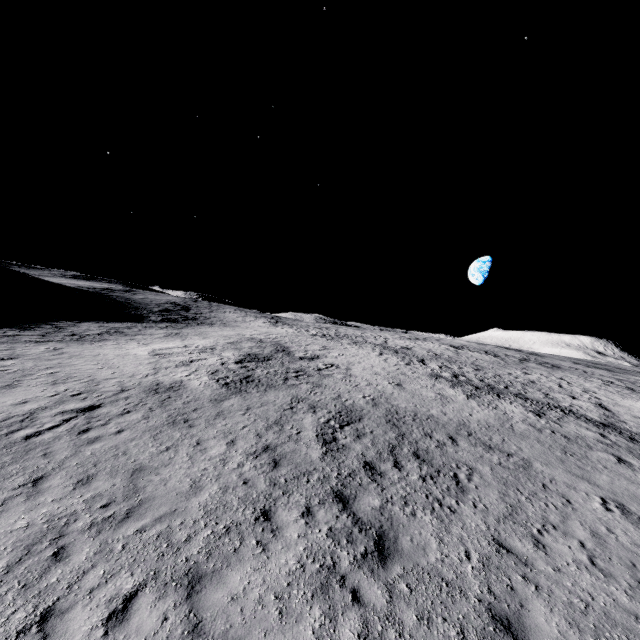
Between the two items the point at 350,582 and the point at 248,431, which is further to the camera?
the point at 248,431

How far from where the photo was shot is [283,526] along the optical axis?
25.0ft

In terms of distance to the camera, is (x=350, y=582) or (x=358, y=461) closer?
(x=350, y=582)

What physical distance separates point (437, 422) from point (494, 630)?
10.0 meters

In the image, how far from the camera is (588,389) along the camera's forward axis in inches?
1099

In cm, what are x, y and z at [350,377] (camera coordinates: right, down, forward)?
(212, 399, 2222)

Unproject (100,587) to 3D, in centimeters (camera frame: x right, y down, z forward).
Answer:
(-389, 474, 567)

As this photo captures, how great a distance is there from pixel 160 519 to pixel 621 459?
17.5 metres

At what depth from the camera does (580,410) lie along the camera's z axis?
20312 mm

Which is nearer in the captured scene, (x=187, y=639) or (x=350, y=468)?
(x=187, y=639)

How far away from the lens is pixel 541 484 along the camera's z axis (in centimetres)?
1078

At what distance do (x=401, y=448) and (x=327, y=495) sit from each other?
4.40m

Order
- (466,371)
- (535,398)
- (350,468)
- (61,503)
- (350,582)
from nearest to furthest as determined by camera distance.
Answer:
(350,582) < (61,503) < (350,468) < (535,398) < (466,371)

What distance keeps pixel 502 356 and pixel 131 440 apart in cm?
5105

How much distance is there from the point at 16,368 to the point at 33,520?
13.3 metres

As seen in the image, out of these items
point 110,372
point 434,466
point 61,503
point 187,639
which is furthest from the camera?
point 110,372

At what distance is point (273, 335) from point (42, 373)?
30.1 meters

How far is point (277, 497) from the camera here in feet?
28.2

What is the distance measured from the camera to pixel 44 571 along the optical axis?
5832 mm

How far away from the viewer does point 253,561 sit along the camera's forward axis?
6586 mm

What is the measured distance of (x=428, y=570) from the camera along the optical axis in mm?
6855

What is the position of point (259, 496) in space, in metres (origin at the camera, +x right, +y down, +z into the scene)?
(-1.62, 4.72, 8.56)

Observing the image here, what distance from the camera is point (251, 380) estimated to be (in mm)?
18703
